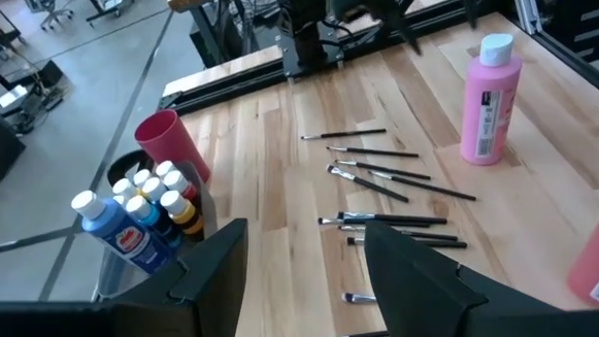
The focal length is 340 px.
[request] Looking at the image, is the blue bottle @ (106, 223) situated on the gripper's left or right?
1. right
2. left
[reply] 2
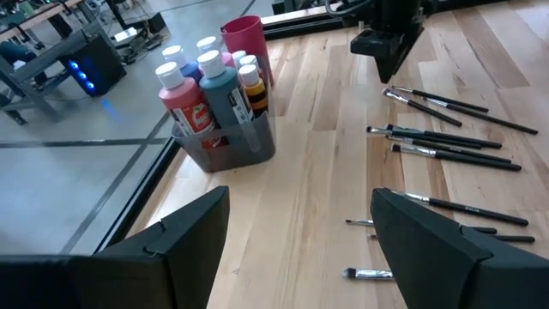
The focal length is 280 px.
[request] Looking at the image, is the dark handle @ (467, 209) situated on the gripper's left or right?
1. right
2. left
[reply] 1
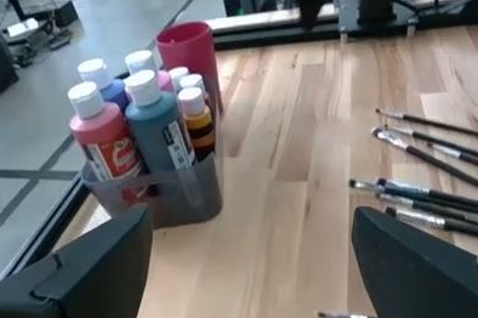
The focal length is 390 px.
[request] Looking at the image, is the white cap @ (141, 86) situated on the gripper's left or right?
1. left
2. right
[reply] 1
